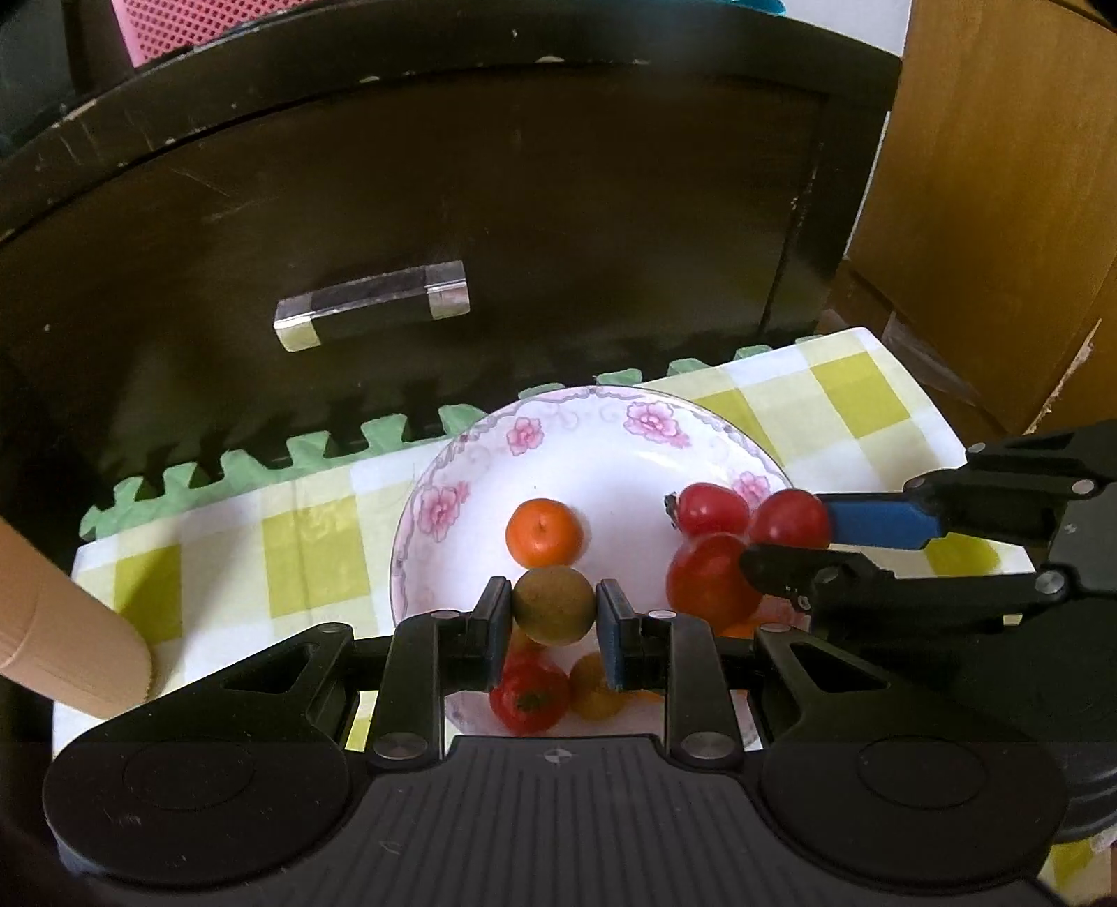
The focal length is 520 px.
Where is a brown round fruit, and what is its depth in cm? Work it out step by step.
Location: (553, 605)
Opposite edges: (554, 566), (554, 646)
Apparent size = 646 - 566 = 80 px
Actual size ≈ 2.4 cm
Distance from the camera = focal length * actual size / apparent size = 520 * 2.4 / 80 = 15.6 cm
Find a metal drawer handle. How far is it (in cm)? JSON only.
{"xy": [371, 303], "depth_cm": 21.0}
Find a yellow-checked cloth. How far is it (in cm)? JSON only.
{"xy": [849, 411], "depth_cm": 28.7}
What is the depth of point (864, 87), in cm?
17.6
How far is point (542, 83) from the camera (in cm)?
16.5
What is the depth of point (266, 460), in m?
0.270
